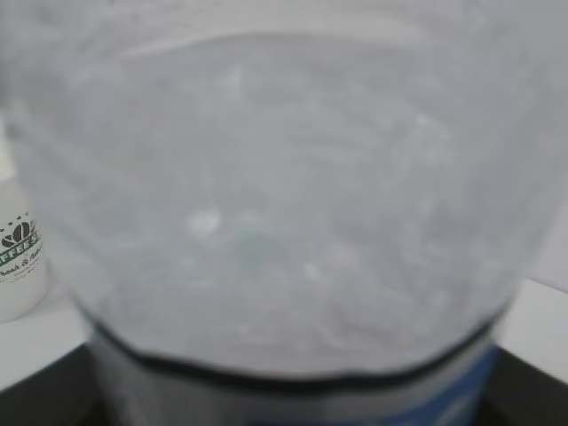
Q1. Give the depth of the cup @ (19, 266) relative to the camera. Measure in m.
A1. approximately 0.295 m

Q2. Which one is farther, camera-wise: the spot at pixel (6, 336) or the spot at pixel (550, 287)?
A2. the spot at pixel (550, 287)

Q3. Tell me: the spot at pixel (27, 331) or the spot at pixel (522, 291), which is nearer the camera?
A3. the spot at pixel (27, 331)

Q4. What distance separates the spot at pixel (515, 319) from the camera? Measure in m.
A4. approximately 0.359 m

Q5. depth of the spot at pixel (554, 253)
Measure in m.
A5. approximately 0.380 m

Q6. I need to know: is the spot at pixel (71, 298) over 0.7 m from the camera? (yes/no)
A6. no

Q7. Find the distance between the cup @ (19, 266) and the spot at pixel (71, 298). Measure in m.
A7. approximately 0.056 m

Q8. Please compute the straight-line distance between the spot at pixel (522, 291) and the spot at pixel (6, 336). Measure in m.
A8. approximately 0.411 m

